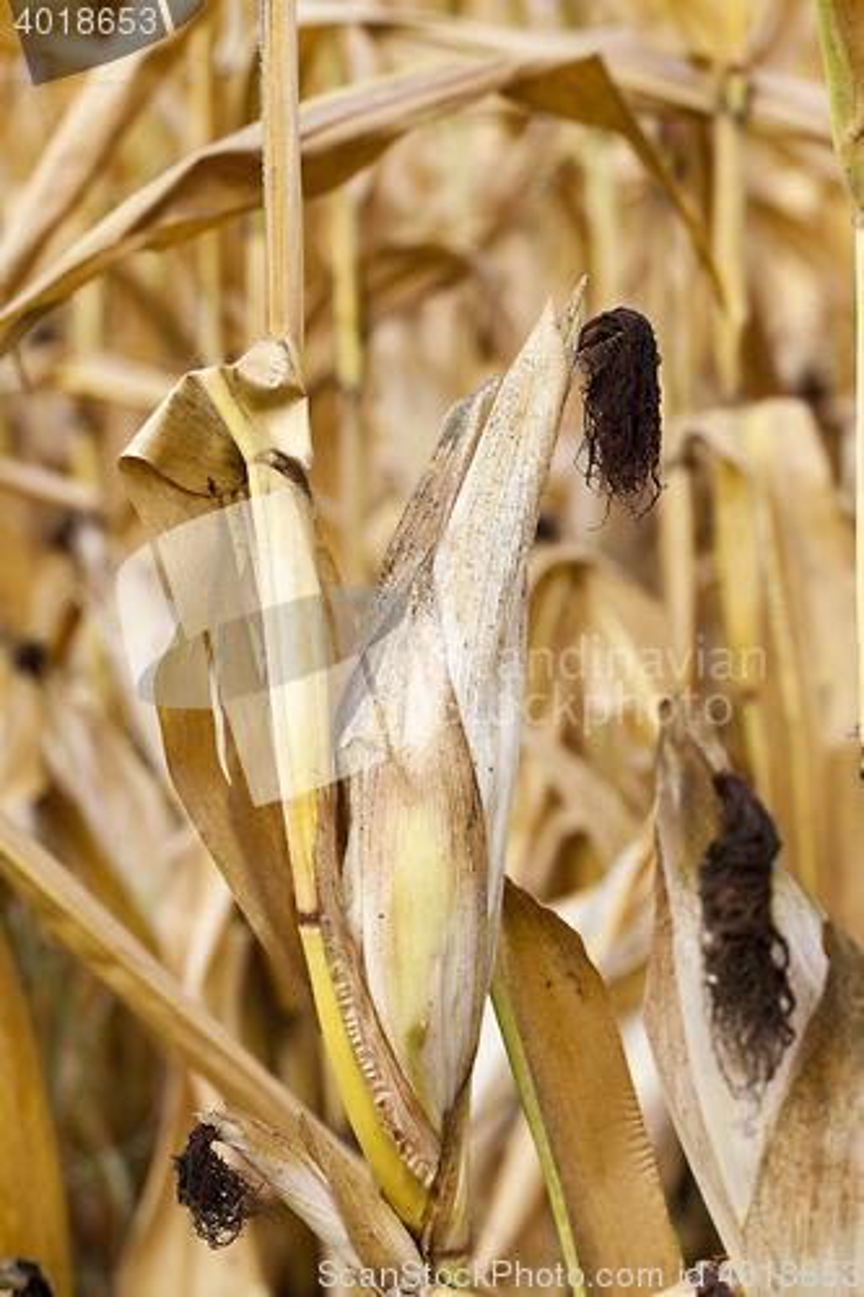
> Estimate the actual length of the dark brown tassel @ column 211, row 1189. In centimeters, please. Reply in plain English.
Estimated 3.8 cm.
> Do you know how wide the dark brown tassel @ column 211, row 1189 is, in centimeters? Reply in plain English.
It's about 2.3 cm across.
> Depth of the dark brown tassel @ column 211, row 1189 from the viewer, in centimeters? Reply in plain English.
Estimated at 50.2 cm.
